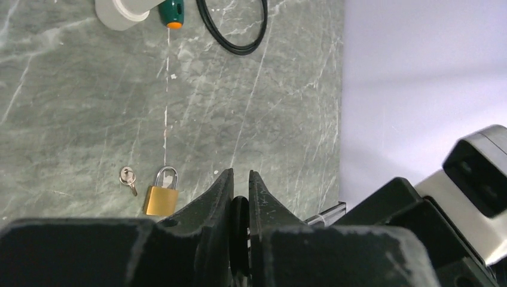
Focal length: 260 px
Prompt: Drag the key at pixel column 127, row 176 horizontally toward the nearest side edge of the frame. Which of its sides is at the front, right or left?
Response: left

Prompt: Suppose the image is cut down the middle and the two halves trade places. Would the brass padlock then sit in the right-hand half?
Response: yes

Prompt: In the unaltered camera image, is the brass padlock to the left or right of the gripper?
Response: left

